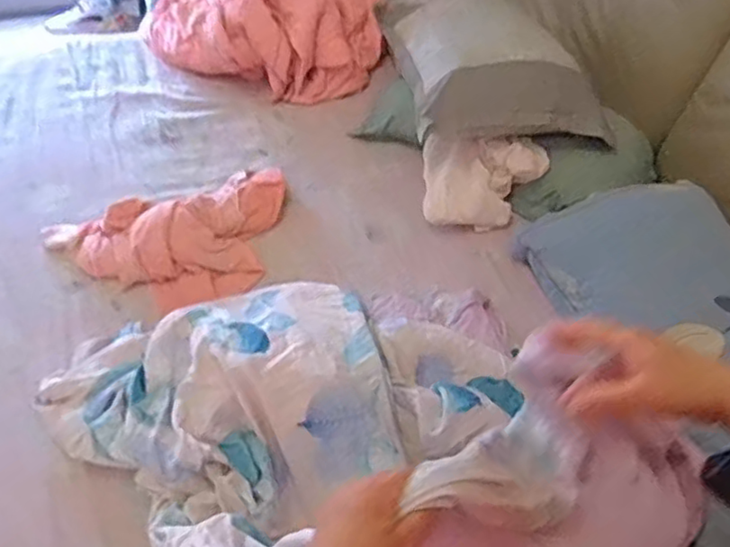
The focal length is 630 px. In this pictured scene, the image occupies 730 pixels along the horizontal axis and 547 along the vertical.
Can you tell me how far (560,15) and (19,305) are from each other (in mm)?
1501

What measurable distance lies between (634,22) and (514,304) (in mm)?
880

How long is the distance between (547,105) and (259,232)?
67.0 centimetres

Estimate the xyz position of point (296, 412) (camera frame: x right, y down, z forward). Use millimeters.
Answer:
(-99, 211, 983)

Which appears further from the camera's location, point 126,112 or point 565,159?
point 126,112

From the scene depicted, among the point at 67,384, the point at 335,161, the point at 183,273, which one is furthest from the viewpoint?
the point at 335,161

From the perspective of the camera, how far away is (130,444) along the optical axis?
998 millimetres

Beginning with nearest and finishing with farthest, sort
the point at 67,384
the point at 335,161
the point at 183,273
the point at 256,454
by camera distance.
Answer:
the point at 256,454 < the point at 67,384 < the point at 183,273 < the point at 335,161

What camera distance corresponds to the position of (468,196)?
1.328 metres

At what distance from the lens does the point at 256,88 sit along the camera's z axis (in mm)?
1688

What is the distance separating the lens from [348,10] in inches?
69.13

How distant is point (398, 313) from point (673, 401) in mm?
722

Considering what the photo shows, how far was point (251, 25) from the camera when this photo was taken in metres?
1.550

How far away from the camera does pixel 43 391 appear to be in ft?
3.603

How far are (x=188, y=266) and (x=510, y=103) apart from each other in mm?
741

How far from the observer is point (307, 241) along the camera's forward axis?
4.481 ft

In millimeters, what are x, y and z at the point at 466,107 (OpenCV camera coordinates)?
(220, -354, 1333)

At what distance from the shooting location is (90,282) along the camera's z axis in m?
1.286

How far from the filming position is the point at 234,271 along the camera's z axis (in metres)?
1.298

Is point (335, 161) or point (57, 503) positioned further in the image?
point (335, 161)

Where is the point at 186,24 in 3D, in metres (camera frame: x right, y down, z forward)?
(-0.447, -0.641, 1.720)

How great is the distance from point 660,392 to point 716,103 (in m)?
1.085

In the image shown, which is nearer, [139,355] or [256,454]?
[256,454]
